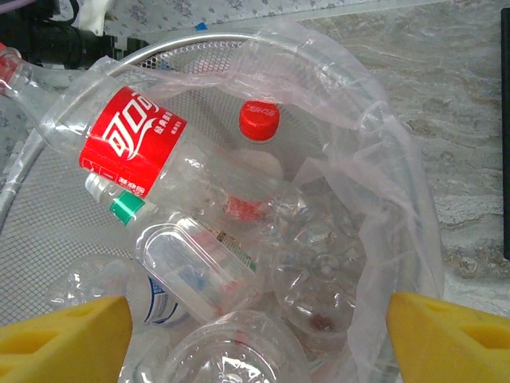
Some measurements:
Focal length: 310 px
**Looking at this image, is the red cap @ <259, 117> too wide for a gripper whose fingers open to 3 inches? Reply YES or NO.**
NO

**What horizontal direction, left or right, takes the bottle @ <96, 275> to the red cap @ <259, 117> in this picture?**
right

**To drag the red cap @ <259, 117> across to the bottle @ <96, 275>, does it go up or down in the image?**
down

